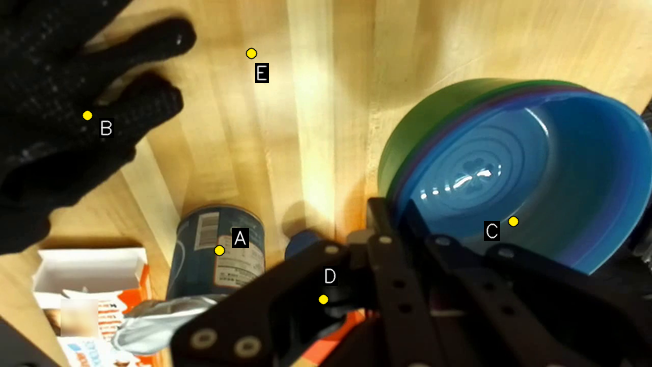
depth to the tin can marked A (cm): 28
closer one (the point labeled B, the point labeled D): point labeled D
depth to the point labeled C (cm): 22
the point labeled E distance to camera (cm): 23
